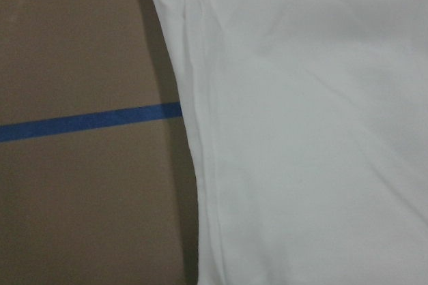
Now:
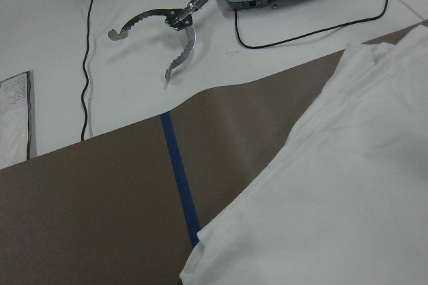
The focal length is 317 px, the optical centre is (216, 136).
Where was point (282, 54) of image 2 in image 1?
out of view
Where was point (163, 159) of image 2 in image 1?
out of view
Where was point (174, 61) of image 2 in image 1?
out of view
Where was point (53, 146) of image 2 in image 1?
out of view
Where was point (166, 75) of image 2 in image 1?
out of view
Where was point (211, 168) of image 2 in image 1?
out of view
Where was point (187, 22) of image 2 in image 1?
out of view
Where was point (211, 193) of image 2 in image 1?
out of view
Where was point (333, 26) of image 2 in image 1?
out of view
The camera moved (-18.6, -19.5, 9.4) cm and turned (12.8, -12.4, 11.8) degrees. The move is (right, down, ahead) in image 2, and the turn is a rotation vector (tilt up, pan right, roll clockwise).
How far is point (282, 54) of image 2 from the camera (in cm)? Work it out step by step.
Same point in image 1: out of view, so can't triangulate
Depth ≈ 49.9 cm
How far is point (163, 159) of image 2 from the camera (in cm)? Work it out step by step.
Same point in image 1: out of view, so can't triangulate
Depth ≈ 29.7 cm
